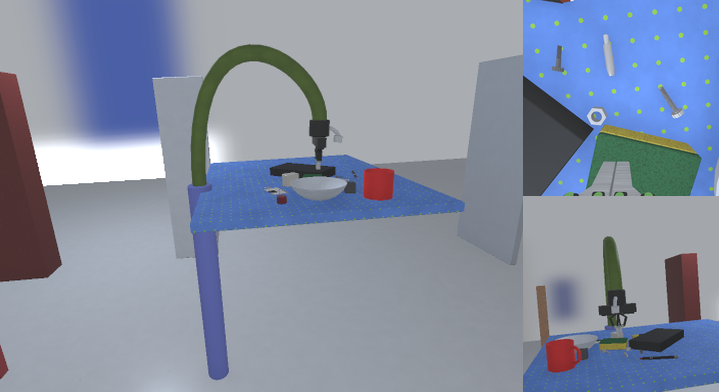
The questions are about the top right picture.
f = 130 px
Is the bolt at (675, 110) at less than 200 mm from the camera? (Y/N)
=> Y
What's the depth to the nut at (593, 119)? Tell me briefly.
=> In camera coordinates, the nut at (593, 119) has a depth of 15.1 cm.
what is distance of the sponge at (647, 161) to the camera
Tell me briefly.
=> The sponge at (647, 161) has a depth from the camera of 12.5 cm.
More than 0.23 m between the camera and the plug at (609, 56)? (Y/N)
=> N
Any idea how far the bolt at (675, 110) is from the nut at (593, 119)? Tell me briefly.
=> The distance from the bolt at (675, 110) to the nut at (593, 119) is 9.6 cm.
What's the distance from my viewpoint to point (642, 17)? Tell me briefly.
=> The depth of point (642, 17) is 14.0 cm.
